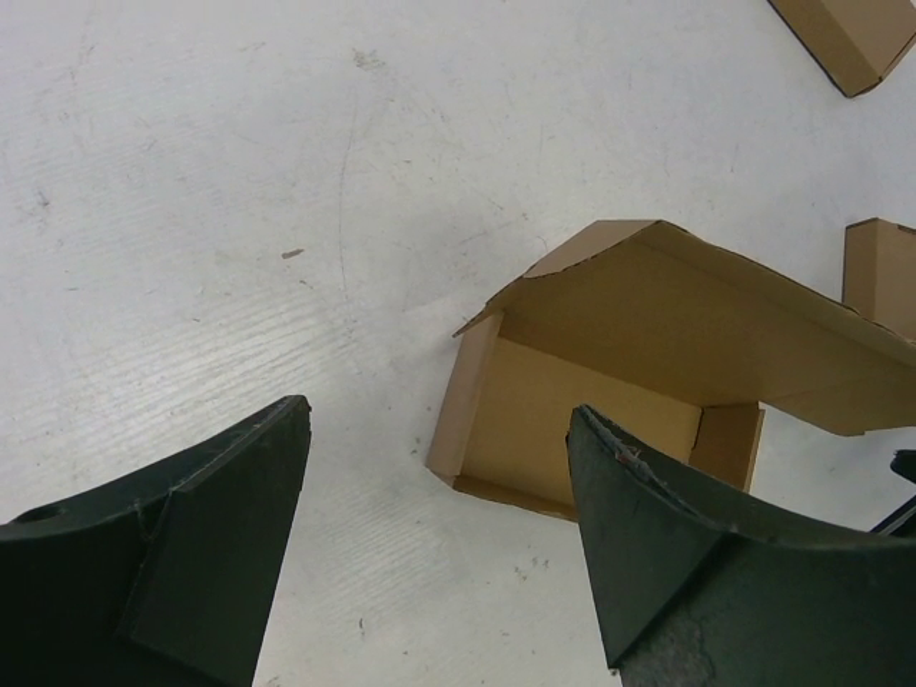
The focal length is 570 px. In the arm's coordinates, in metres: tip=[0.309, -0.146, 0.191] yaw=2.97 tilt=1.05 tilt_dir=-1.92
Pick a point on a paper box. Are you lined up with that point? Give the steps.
Paper box: pixel (879, 265)
Going straight down, the gripper lands at: (358, 421)
Offset right in the image ≈ 0.373 m
Offset up in the image ≈ 0.117 m
Image right, in the arm's axes = (cos(yaw), sin(yaw)) = (cos(2.97), sin(2.97)) = (-0.985, 0.171)
Image up, in the arm's axes = (-sin(yaw), cos(yaw)) = (-0.171, -0.985)
Move = offset right × image right + offset up × image up = 0.373 × (-0.985, 0.171) + 0.117 × (-0.171, -0.985) = (-0.387, -0.051) m
New position = tip + move = (0.309, -0.146) + (-0.387, -0.051) = (-0.078, -0.197) m
Distance to move = √((-0.387)² + (-0.051)²) = 0.390 m
Lined up (within 0.02 m)? 0.390 ≥ 0.02, so no
